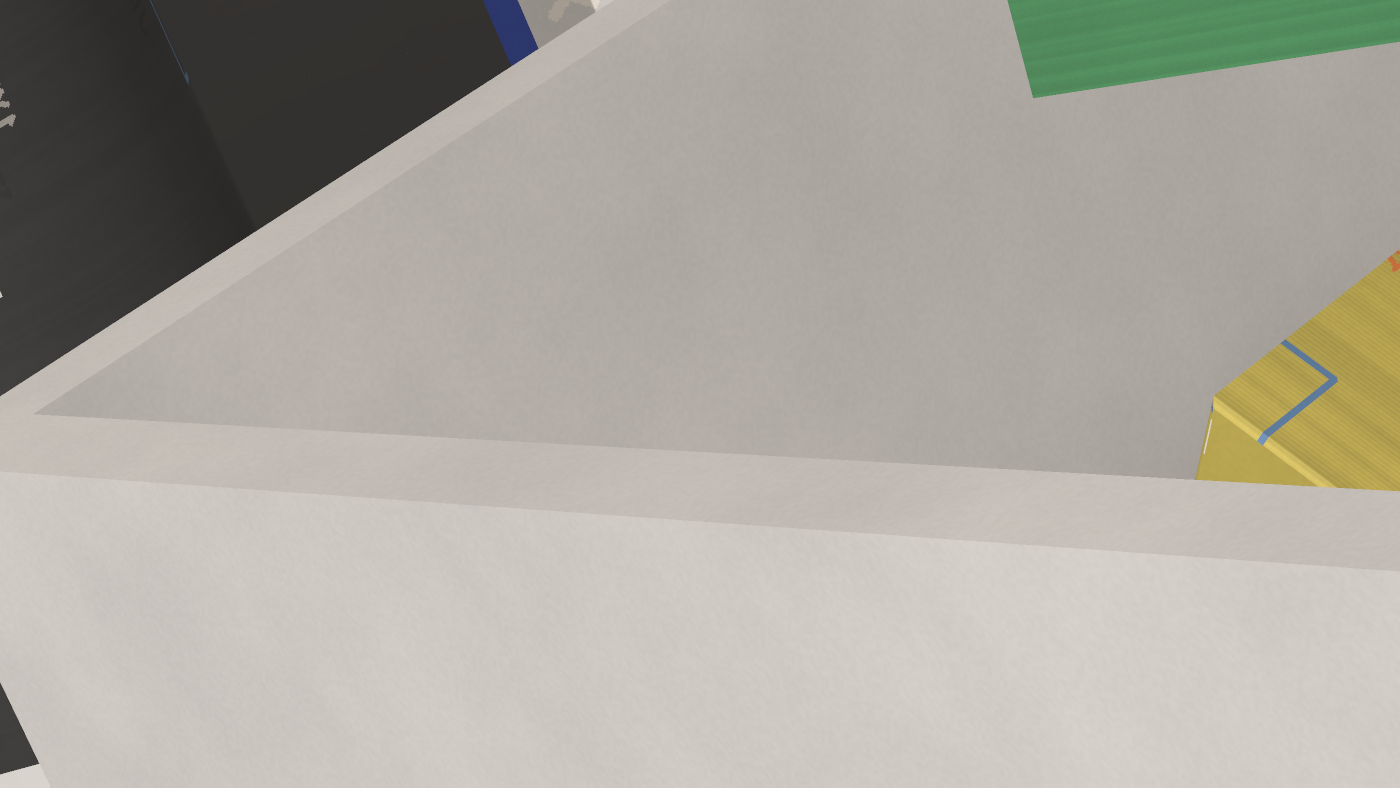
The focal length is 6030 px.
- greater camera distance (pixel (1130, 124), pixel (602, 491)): Pixel (1130, 124).
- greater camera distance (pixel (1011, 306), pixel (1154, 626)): Pixel (1011, 306).
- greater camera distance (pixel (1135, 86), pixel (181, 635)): Pixel (1135, 86).
